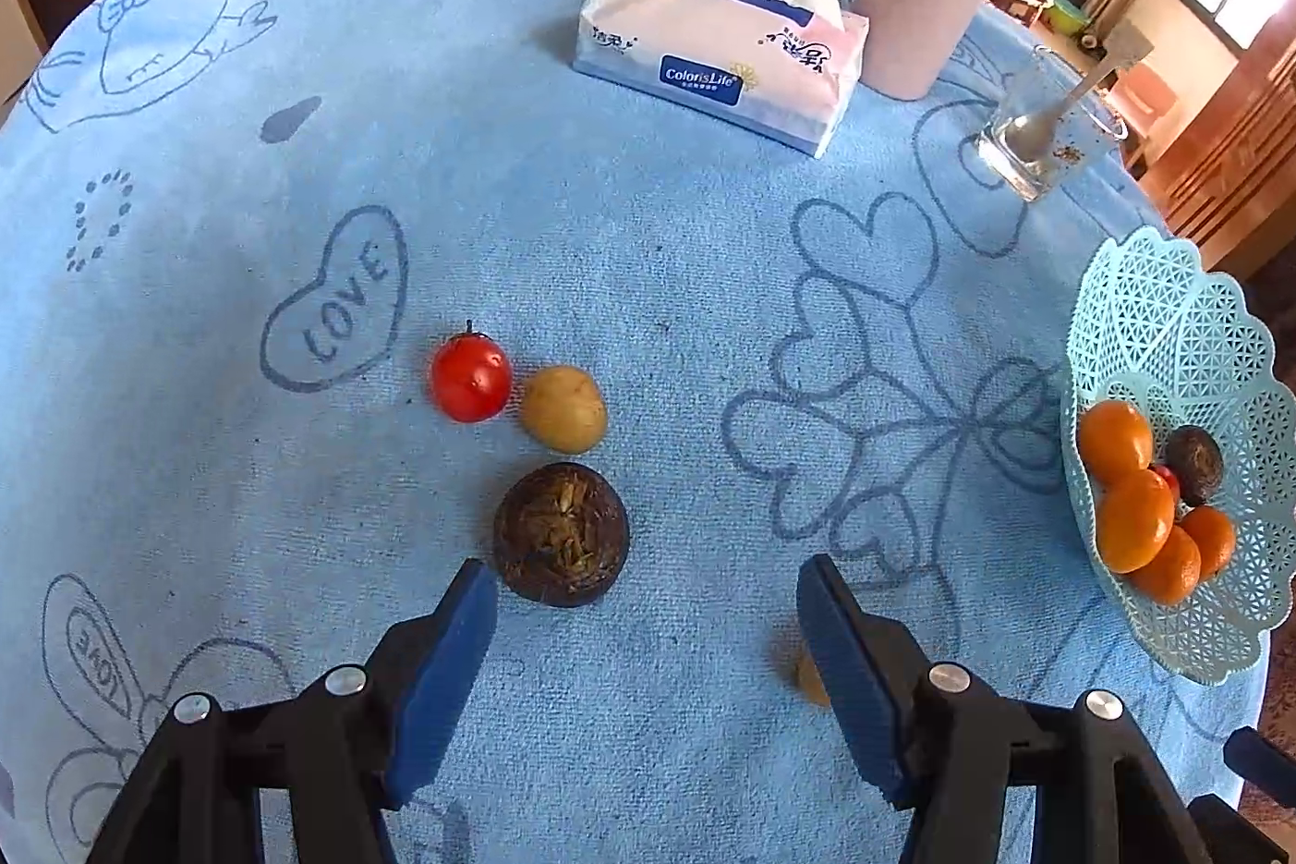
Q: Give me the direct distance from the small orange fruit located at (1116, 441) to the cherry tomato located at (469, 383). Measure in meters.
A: Around 0.248 meters, point to point.
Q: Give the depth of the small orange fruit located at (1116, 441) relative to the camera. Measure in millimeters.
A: Roughly 176 millimeters.
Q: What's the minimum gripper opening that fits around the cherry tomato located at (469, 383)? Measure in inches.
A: Around 1.1 inches across.
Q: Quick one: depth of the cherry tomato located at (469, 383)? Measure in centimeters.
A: Somewhere near 16.5 centimeters.
